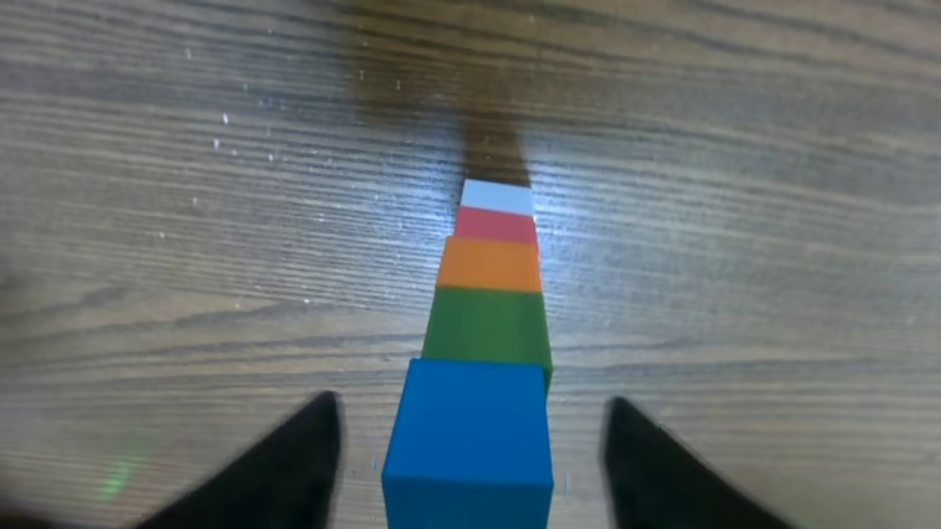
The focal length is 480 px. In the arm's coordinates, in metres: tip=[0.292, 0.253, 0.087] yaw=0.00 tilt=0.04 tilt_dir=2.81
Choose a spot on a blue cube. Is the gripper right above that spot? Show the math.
Blue cube: pixel (468, 457)
Spot straight below the gripper: (484, 226)
Offset right in the picture ≈ 0.000 m
Offset up in the picture ≈ 0.012 m (as if seen from straight overhead; perspective puts the point's pixel below the landing spot)
Picture right, in the arm's axes = (cos(yaw), sin(yaw)) = (cos(0.00), sin(0.00)) = (1.000, 0.000)
Picture up, in the arm's axes = (-sin(yaw), cos(yaw)) = (0.000, 1.000)
Move = offset right · picture right + offset up · picture up = 0.000 · (1.000, 0.000) + 0.012 · (0.000, 1.000) = (0.000, 0.012) m
New position = tip + move = (0.292, 0.253) + (0.000, 0.012) = (0.292, 0.265) m
Length of the move = √(0.000² + 0.012²) = 0.012 m
Lined up (within 0.02 m)? 0.012 < 0.02, so yes
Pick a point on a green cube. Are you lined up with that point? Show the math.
Green cube: pixel (488, 328)
Spot straight below the gripper: (484, 226)
Offset right in the picture ≈ 0.003 m
Offset up in the picture ≈ 0.014 m (as if seen from straight overhead; perspective puts the point's pixel below the landing spot)
Picture right, in the arm's axes = (cos(yaw), sin(yaw)) = (cos(0.00), sin(0.00)) = (1.000, 0.000)
Picture up, in the arm's axes = (-sin(yaw), cos(yaw)) = (0.000, 1.000)
Move = offset right · picture right + offset up · picture up = 0.003 · (1.000, 0.000) + 0.014 · (0.000, 1.000) = (0.003, 0.014) m
New position = tip + move = (0.292, 0.253) + (0.003, 0.014) = (0.295, 0.267) m
Length of the move = √(0.003² + 0.014²) = 0.014 m
Lined up (within 0.02 m)? 0.014 < 0.02, so yes
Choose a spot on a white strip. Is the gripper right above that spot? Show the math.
White strip: pixel (497, 197)
Spot straight below the gripper: (484, 226)
Offset right in the picture ≈ 0.004 m
Offset up in the picture ≈ 0.016 m
Picture right, in the arm's axes = (cos(yaw), sin(yaw)) = (cos(0.00), sin(0.00)) = (1.000, 0.000)
Picture up, in the arm's axes = (-sin(yaw), cos(yaw)) = (0.000, 1.000)
Move = offset right · picture right + offset up · picture up = 0.004 · (1.000, 0.000) + 0.016 · (0.000, 1.000) = (0.004, 0.016) m
New position = tip + move = (0.292, 0.253) + (0.004, 0.016) = (0.296, 0.269) m
Length of the move = √(0.004² + 0.016²) = 0.016 m
Lined up (within 0.02 m)? 0.016 < 0.02, so yes
